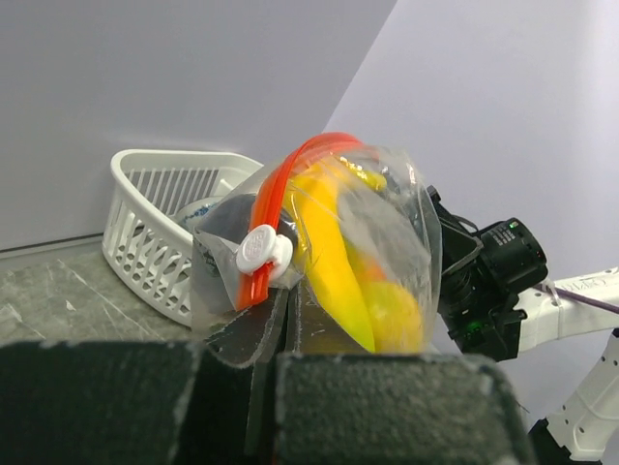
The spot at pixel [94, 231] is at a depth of 0.638 m.
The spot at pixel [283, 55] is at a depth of 0.715 m.
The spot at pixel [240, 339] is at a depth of 0.081 m.
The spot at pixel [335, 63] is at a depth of 0.854 m.
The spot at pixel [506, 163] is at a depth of 0.813 m.
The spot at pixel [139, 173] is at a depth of 0.609 m.
